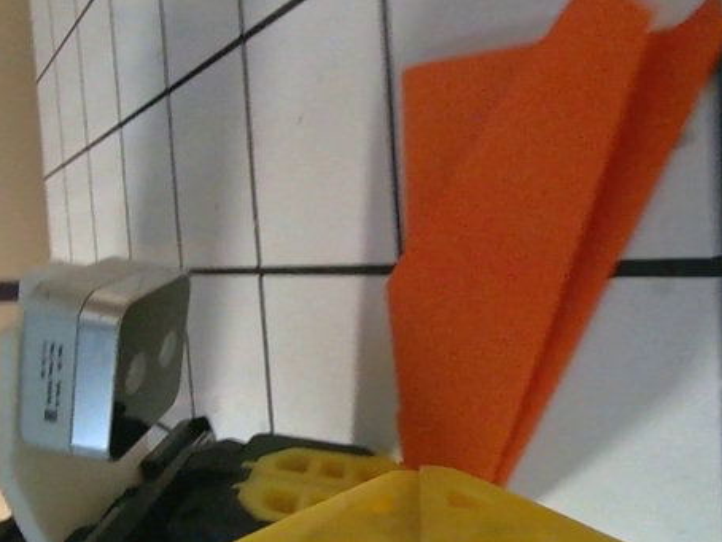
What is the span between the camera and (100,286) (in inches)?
6.11

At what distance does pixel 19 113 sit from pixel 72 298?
70.3 cm

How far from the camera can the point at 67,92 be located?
22.30 inches

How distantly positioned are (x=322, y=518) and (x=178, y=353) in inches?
4.98

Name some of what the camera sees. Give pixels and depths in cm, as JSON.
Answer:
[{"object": "plane", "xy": [525, 266], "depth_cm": 14.5}]

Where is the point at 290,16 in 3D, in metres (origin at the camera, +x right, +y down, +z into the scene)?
(-0.026, -0.096, 0.238)

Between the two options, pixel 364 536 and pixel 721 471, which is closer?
pixel 364 536

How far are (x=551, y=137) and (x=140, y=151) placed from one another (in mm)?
326

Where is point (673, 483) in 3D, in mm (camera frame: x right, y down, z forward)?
(65, 44, 125)

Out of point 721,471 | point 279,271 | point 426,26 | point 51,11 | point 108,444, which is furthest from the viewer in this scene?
point 51,11

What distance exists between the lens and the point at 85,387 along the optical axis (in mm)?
151

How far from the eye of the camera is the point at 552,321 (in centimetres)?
14.4

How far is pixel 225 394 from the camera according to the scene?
12.69 inches

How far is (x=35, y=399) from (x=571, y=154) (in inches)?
5.31

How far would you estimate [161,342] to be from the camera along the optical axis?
6.91 inches

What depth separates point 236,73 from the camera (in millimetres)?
281

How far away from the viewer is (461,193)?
0.526ft

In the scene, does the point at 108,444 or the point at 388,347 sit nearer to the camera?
the point at 108,444
